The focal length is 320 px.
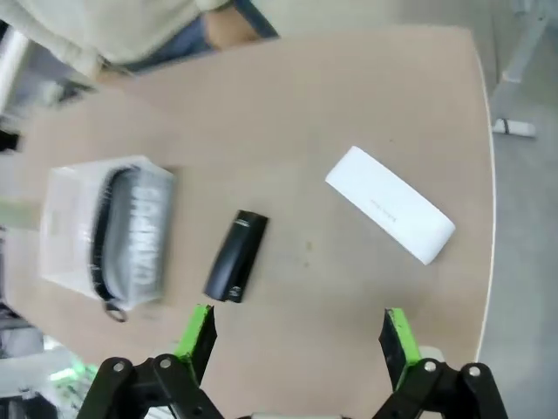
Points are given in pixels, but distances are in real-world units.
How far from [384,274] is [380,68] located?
0.771ft

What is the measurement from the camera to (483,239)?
271mm

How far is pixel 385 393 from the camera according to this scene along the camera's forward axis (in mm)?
293

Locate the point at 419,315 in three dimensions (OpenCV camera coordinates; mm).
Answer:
(150, 98, 292)

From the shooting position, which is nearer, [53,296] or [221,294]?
[221,294]

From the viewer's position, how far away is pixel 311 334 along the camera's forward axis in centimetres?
34.3

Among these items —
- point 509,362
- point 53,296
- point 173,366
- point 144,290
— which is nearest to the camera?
point 173,366

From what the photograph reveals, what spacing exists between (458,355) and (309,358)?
0.166 m

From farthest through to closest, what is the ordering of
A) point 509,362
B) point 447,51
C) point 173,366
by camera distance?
point 509,362
point 447,51
point 173,366

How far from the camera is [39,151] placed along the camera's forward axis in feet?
2.426

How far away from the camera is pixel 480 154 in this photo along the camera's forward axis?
10.90 inches

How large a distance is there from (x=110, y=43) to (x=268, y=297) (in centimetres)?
53.7

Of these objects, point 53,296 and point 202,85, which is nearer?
point 202,85

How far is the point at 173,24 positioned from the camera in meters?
0.494

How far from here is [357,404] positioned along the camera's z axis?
306 millimetres

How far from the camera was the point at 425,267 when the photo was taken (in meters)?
0.296

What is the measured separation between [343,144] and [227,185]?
16.3 cm

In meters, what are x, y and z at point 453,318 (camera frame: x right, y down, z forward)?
(0.183, 0.100, 0.276)

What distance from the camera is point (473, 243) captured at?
0.275 metres

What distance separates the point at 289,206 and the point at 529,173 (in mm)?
994

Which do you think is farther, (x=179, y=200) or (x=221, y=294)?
(x=179, y=200)

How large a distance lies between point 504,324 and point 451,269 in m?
0.874

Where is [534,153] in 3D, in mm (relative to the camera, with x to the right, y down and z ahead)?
(920, -234, 829)
